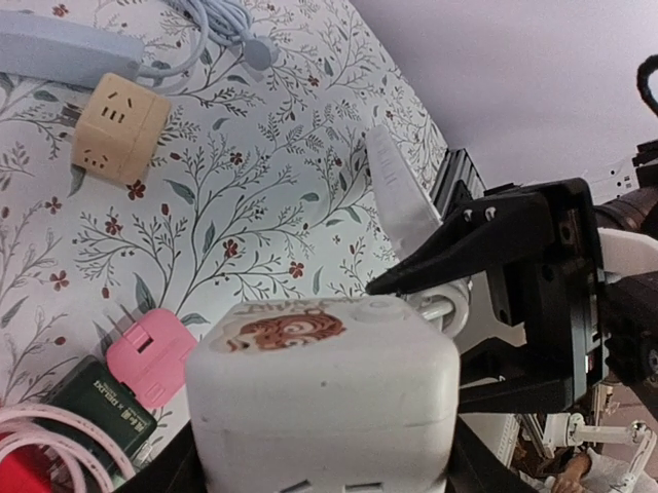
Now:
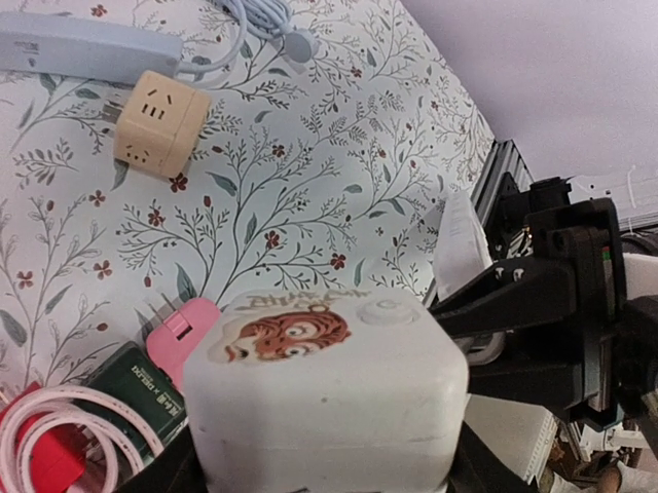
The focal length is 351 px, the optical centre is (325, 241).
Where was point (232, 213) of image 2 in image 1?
[190, 221]
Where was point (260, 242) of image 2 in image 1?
[219, 251]
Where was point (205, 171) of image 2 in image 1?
[162, 178]
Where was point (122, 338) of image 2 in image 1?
[81, 352]
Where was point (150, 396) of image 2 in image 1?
[114, 412]
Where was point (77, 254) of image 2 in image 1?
[33, 264]
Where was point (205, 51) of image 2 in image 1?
[164, 56]
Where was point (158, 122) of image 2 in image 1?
[118, 126]
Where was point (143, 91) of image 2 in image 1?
[103, 94]
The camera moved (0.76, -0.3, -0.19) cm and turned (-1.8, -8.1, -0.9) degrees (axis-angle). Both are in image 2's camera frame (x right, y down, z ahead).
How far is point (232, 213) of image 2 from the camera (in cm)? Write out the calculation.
In image 1: (190, 221)
Lens distortion: too large to triangulate
Estimated depth ≈ 29.2 cm
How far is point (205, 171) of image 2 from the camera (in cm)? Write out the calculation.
In image 1: (162, 178)
Lens distortion: too large to triangulate
Estimated depth ≈ 28.3 cm
